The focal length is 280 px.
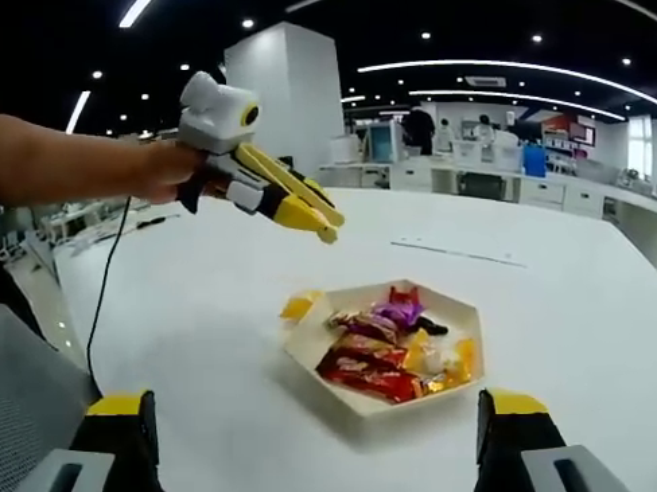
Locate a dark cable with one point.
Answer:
[98,305]

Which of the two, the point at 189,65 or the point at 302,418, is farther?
the point at 189,65

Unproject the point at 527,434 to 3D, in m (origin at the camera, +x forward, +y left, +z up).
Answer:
(0.056, -0.063, -0.056)

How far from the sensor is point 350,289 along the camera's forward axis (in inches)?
14.53

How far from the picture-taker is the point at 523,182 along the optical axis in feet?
6.06

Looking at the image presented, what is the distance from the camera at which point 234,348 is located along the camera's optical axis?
0.32 meters

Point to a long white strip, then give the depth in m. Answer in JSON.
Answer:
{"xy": [458, 253], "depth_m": 0.529}

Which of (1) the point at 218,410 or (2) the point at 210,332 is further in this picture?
(2) the point at 210,332

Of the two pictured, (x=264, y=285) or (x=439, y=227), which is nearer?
(x=264, y=285)

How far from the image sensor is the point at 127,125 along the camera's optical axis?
14.479ft

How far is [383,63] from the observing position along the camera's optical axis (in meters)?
4.29

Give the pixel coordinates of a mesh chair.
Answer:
[0, 412]

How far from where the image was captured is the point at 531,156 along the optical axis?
1857mm

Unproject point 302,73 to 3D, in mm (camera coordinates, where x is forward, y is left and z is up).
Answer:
(2723, 269, 1927)

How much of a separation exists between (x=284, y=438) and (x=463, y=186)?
3355 mm

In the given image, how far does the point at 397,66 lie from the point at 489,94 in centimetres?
236.1

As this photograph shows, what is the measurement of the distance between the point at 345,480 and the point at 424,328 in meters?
0.19

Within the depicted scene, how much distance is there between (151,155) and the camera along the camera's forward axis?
244 mm

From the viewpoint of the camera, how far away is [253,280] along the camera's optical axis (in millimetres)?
495

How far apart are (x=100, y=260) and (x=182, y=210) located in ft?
2.17

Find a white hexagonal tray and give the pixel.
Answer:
(366, 409)
